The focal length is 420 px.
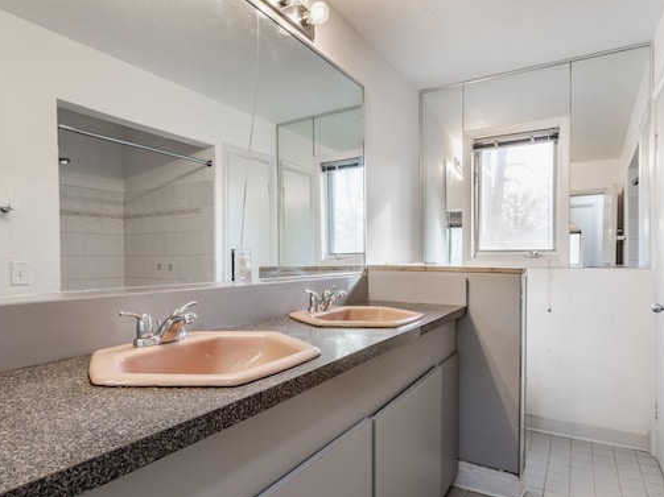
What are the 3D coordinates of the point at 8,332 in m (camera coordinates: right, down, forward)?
(-0.69, 0.18, 0.87)

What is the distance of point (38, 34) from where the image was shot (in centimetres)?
98

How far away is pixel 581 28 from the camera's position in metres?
2.37

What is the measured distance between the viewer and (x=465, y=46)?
8.45 ft

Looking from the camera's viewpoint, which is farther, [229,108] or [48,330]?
[229,108]

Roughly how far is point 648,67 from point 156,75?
2.68 metres

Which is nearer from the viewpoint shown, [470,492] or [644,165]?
[470,492]

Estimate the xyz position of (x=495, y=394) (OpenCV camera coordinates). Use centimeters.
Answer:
(77, 69, 198)

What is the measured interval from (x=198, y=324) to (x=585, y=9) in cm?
242

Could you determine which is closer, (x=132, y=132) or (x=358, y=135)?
(x=132, y=132)

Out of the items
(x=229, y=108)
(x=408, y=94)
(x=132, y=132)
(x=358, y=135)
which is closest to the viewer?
(x=132, y=132)

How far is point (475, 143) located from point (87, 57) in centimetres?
250

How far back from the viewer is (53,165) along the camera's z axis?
1007 mm

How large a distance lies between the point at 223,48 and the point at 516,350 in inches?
70.1

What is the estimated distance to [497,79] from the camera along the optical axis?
291 centimetres

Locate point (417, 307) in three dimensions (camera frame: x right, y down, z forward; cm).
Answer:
(41, 29, 201)

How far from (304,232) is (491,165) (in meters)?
1.60

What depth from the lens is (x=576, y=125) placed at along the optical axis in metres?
2.65

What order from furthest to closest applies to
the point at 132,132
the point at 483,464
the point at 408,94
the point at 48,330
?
the point at 408,94
the point at 483,464
the point at 132,132
the point at 48,330

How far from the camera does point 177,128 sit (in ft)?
4.45

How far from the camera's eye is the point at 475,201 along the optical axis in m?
2.98

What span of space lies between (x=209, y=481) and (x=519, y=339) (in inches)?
64.0

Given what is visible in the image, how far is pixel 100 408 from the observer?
0.68m
